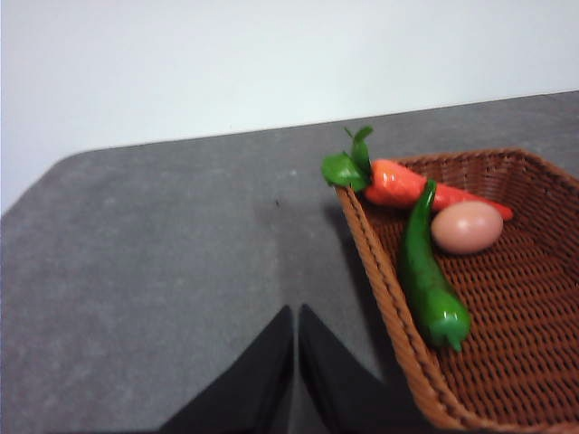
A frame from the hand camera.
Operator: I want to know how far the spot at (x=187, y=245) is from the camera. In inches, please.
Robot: 17.1 inches.
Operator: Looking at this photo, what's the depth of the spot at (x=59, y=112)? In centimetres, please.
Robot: 69.0 centimetres.
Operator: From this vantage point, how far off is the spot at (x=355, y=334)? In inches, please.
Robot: 12.1 inches.
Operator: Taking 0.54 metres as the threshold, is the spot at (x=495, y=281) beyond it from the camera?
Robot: No.
